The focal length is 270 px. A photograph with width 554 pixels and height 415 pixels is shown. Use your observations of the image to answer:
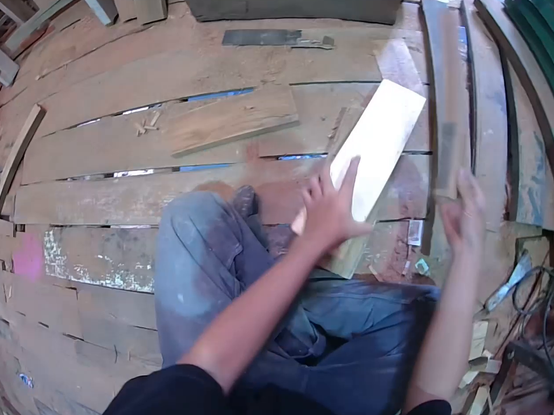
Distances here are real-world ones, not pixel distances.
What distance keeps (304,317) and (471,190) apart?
380 millimetres

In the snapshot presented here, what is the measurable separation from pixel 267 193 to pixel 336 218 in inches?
10.03

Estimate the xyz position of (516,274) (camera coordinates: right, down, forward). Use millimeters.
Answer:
(644, 182, 491)

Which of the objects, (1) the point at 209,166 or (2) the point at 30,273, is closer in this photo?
(1) the point at 209,166

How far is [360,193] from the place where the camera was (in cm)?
47.0

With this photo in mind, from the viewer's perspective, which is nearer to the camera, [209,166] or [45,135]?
[209,166]

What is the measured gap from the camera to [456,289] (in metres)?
0.315

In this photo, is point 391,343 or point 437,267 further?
point 437,267

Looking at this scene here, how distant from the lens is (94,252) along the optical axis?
0.686 meters

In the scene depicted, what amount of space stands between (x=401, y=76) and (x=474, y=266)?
51.2 centimetres

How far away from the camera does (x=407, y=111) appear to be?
19.21 inches

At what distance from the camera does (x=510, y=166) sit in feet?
1.713

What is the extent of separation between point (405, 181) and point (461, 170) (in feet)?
0.820

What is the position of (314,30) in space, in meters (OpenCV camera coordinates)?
(0.105, -0.481, 0.617)

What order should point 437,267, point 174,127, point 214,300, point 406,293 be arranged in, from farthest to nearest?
point 174,127, point 437,267, point 406,293, point 214,300

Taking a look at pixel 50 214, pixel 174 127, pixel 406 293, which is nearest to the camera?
pixel 406 293

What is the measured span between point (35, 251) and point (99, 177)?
0.490 meters

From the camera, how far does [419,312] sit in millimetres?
416

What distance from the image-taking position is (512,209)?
497 mm

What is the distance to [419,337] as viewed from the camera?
38.8 cm

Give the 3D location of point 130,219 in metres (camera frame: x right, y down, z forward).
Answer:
(-0.399, 0.033, 0.663)

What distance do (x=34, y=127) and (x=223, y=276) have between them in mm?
1147

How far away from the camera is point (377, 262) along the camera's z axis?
0.575m
